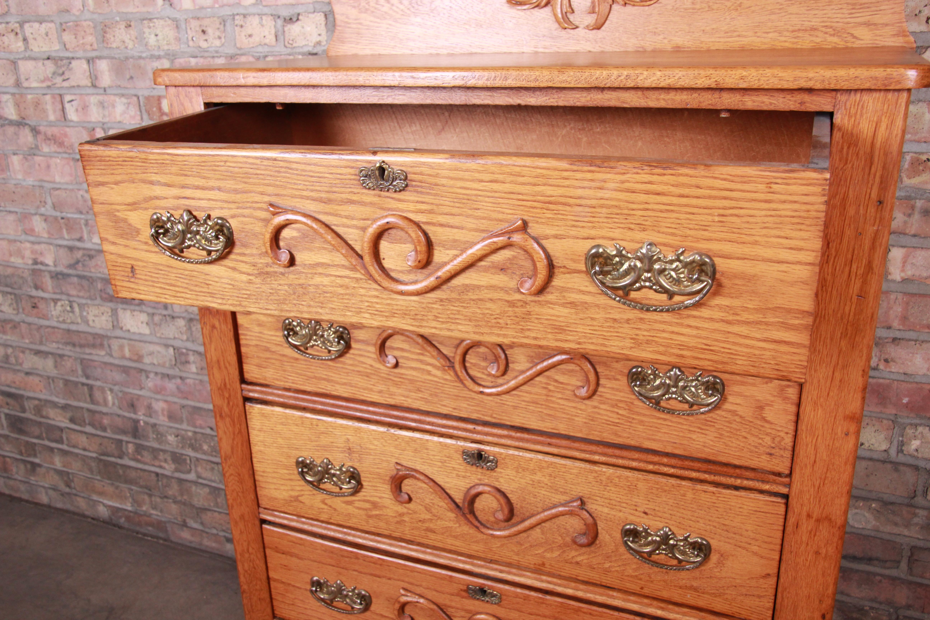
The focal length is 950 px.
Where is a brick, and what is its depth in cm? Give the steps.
Position in the image: (126, 72)
Endpoints: (94, 74), (169, 64)
Span in pixels = √((169 − 94)² + (74 − 64)²) = 76 px
True span ≈ 16.2 cm
Depth = focal length × true span / span in pixels = 950 × 16.2 / 76 = 202.5 cm
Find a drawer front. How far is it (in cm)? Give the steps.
Position in the image: (467, 247)
Endpoints: (99, 214), (813, 275)
Span in pixels = √((813 − 99)² + (275 − 214)²) = 717 px
True span ≈ 78.4 cm
Depth = focal length × true span / span in pixels = 950 × 78.4 / 717 = 103.9 cm
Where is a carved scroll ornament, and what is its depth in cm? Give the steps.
Position in the image: (416, 256)
Endpoints: (265, 236), (550, 267)
Span in pixels = √((550 − 265)² + (267 − 236)²) = 287 px
True span ≈ 32.2 cm
Depth = focal length × true span / span in pixels = 950 × 32.2 / 287 = 106.6 cm
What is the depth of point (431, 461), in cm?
129.7
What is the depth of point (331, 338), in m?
1.300
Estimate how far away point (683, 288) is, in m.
0.995
